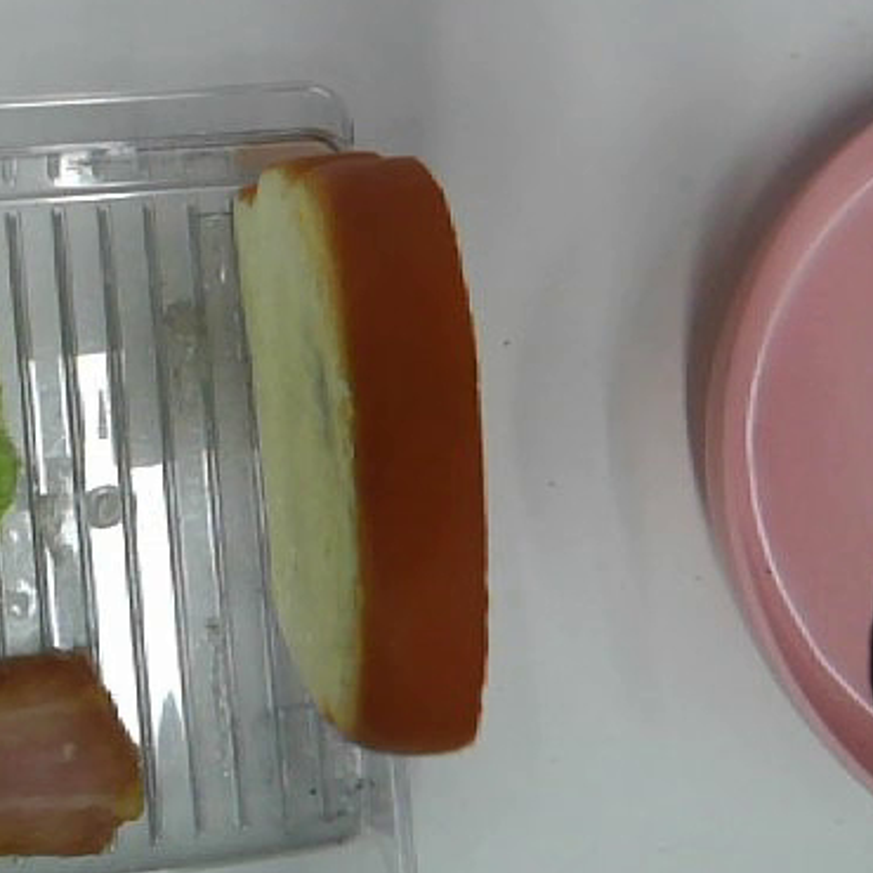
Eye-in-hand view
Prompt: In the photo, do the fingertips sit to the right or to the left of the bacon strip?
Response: Right

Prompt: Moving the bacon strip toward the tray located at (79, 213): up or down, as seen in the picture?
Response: Up

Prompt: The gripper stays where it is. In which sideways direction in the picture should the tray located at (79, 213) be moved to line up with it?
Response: Right

